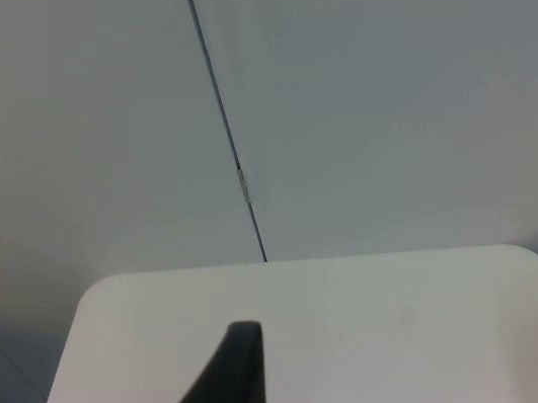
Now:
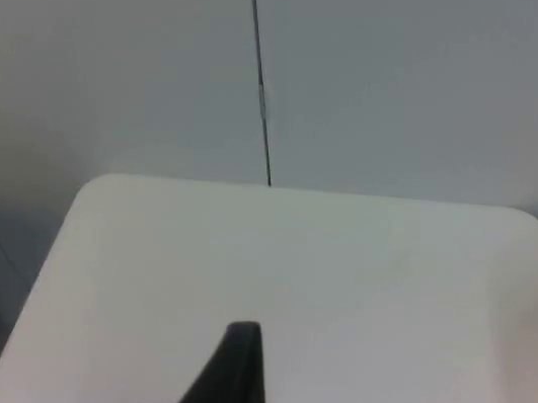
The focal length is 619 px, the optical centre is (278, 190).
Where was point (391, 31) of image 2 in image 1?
[352, 101]
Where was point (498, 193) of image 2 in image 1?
[489, 233]
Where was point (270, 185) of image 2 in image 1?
[265, 261]
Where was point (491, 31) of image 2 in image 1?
[446, 86]
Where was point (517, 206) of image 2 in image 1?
[510, 242]
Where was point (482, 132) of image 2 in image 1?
[460, 178]
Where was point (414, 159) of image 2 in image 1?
[400, 214]
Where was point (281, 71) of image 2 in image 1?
[255, 153]
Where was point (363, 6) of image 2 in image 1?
[320, 83]
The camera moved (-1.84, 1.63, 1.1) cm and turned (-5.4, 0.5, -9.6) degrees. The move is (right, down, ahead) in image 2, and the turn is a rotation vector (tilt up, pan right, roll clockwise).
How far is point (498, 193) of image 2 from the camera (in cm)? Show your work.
In image 1: (489, 233)
Lens distortion: small
With the camera's turn undone = (489, 233) rotated by (5.4, -0.5, 9.6) degrees = (477, 209)
Disparity in x = 477 - 498 = -21 px
Pixels from centre = 477 - 278 = 199 px
Depth = (focal length × move right - pixels from centre × move ahead) / disparity = (619 × (-1.84) - 199 × 1.1) / (-21) = (-1138.96 - 218.9) / (-21) = -1357.86 / (-21) = 64.7 cm
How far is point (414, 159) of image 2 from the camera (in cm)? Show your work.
In image 1: (400, 214)
Lens distortion: small
With the camera's turn undone = (400, 214) rotated by (5.4, -0.5, 9.6) degrees = (394, 175)
Disparity in x = 394 - 414 = -20 px
Pixels from centre = 394 - 278 = 116 px
Depth = (focal length × move right - pixels from centre × move ahead) / disparity = (619 × (-1.84) - 116 × 1.1) / (-20) = (-1138.96 - 127.6) / (-20) = -1266.56 / (-20) = 63.3 cm
